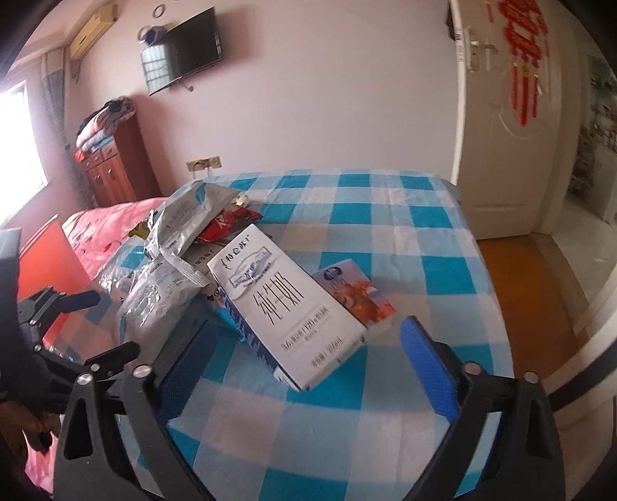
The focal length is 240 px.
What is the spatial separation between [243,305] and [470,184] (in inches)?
44.14

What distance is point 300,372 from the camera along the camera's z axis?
128 millimetres

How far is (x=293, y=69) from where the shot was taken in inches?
41.43

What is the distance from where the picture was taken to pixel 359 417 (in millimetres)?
138

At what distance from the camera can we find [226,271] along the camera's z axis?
0.180 meters

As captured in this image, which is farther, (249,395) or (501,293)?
(501,293)

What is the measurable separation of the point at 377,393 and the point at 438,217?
0.249m

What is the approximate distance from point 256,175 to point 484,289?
0.461 m

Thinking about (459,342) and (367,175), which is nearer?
(459,342)

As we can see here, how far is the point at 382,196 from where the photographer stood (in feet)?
1.162

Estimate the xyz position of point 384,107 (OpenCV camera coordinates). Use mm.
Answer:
(411, -827, 1098)

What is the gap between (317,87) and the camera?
1106mm

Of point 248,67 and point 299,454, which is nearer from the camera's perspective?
point 299,454

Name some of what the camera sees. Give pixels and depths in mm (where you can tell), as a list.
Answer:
- small orange-and-blue carton (354, 293): 191 mm
- wall TV (181, 50)
- wooden cabinet (112, 165)
- white door (509, 115)
- milk carton (285, 312): 149 mm
- wipe packs (162, 296): 193 mm

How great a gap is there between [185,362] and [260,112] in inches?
60.82

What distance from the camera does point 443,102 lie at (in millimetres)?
966

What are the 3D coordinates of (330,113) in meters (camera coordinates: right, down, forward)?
(0.113, -0.820, 1.203)

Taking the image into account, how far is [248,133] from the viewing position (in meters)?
1.394
